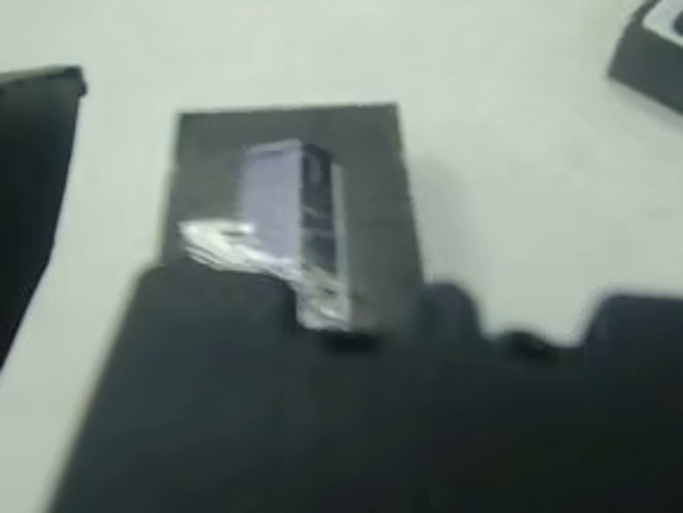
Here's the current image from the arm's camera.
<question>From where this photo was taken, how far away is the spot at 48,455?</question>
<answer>16.3 cm.</answer>
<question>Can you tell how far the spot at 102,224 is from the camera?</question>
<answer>19.5 cm.</answer>
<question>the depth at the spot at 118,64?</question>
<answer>22.7 cm.</answer>
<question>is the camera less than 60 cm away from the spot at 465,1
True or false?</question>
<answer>True.</answer>
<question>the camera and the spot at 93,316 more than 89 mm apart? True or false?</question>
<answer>True.</answer>
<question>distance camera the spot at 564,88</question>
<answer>21.3 cm.</answer>
